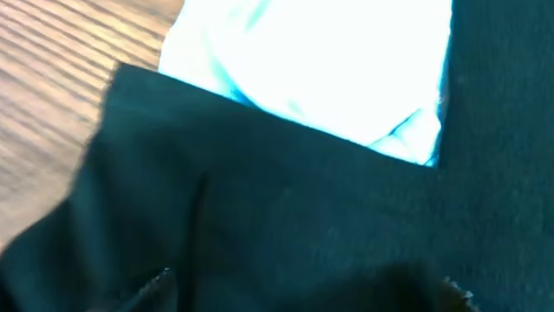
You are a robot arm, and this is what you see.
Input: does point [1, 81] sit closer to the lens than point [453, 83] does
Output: No
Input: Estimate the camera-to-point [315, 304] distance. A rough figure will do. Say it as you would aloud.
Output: Eleven centimetres
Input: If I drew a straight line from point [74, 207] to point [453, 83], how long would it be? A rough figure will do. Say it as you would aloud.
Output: Fourteen centimetres
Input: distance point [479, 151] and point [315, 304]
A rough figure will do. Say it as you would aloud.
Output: Seven centimetres
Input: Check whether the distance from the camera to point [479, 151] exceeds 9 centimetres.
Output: Yes
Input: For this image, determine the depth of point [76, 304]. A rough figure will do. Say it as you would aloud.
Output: Twelve centimetres
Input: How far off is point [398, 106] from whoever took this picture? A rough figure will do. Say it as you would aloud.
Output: Fourteen centimetres
